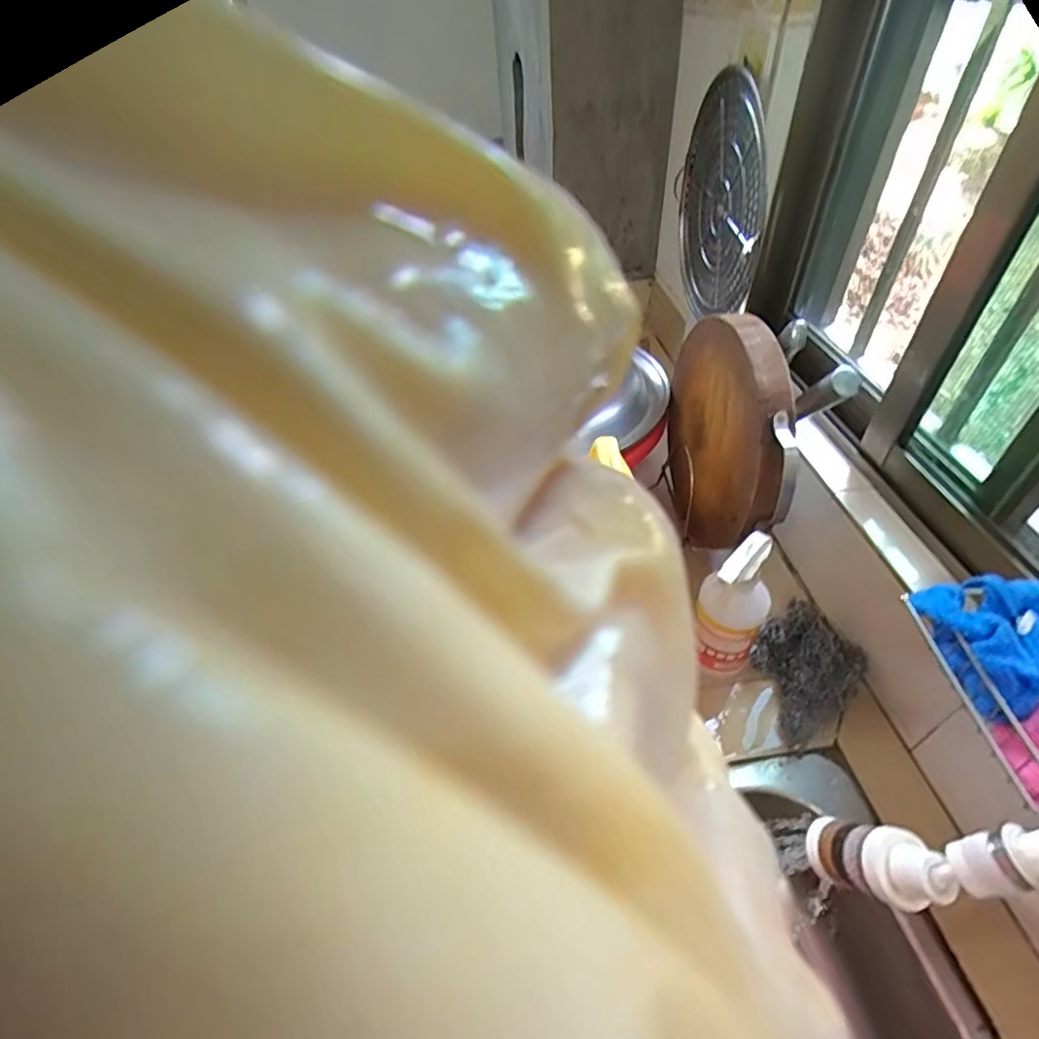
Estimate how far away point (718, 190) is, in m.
0.792
